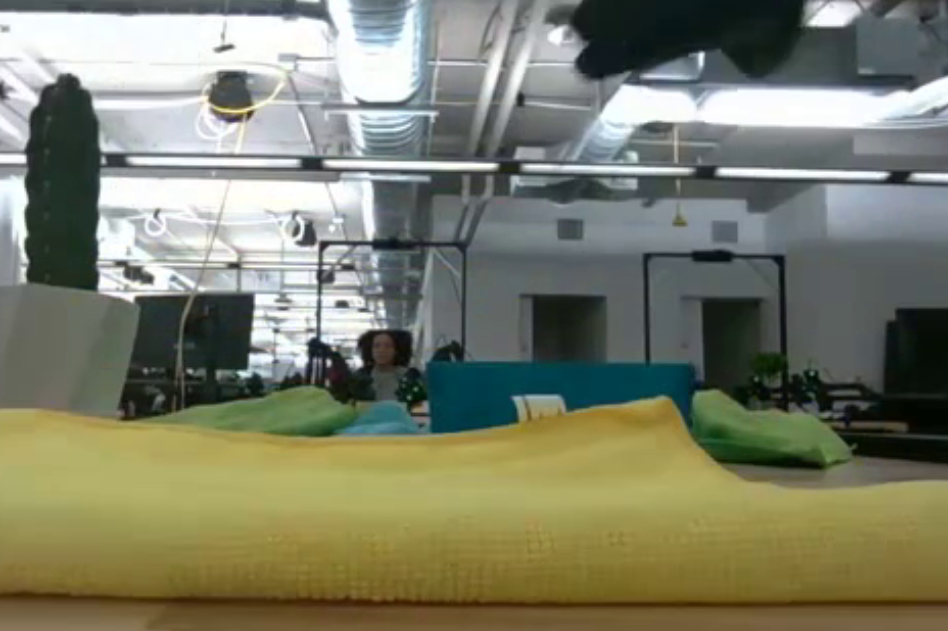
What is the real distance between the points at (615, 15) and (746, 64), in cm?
12.6
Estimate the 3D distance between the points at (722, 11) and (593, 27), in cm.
6.5
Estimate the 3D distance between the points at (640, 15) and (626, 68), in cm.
3.7
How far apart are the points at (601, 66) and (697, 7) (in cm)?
4.3
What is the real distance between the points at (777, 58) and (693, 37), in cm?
7.3
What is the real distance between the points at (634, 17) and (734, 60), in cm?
12.0
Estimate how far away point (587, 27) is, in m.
0.239
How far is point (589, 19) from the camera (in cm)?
23.9
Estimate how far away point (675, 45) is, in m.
0.263
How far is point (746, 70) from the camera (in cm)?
31.9
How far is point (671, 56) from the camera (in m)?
0.270
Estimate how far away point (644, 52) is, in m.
0.266
